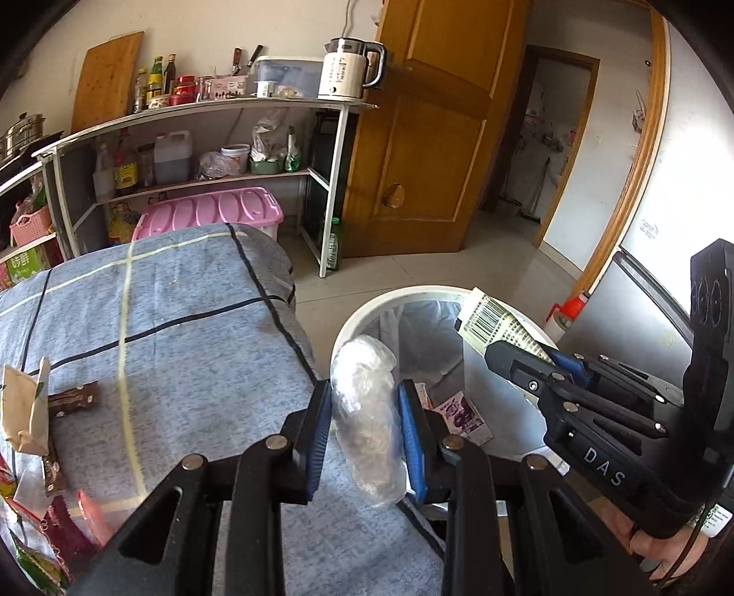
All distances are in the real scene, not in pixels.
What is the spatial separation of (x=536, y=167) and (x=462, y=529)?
366.7 cm

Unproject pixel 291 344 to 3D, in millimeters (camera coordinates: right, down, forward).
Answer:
(-61, 25, 237)

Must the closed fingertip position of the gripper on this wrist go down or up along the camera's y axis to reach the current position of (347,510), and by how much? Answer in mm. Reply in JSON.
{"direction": "down", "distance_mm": 87}

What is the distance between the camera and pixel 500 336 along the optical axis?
0.146 metres

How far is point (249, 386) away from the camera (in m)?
0.196

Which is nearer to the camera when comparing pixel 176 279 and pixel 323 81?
pixel 176 279

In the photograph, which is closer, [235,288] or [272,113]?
[235,288]

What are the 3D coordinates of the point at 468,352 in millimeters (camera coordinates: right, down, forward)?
(132, 47, 335)

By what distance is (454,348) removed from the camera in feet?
1.148

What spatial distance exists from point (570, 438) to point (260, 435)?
0.591ft

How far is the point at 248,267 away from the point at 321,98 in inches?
28.71

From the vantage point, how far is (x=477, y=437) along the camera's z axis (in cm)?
27.8

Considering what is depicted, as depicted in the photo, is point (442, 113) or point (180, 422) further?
point (442, 113)

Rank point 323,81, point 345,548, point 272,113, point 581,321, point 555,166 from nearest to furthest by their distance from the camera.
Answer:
point 345,548, point 581,321, point 323,81, point 272,113, point 555,166

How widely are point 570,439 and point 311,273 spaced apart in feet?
3.845

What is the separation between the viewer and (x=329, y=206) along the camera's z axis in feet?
3.141

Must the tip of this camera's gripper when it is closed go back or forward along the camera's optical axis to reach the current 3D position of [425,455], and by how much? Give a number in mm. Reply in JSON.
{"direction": "back", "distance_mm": 60}

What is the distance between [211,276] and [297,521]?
0.261 metres

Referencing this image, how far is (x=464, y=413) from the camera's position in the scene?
0.979 feet

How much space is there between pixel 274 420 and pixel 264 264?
215mm

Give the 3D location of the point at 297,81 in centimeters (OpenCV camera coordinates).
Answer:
(-24.2, -86.8, 75.7)

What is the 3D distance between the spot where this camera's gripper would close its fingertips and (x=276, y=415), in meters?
0.089

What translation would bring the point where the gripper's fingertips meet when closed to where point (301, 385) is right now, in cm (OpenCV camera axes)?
(-4.6, 1.8, 7.5)

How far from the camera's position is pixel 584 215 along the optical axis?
64.83 inches

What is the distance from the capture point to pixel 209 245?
322 millimetres

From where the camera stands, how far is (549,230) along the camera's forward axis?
1964 mm

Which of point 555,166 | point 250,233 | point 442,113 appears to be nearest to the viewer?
point 250,233
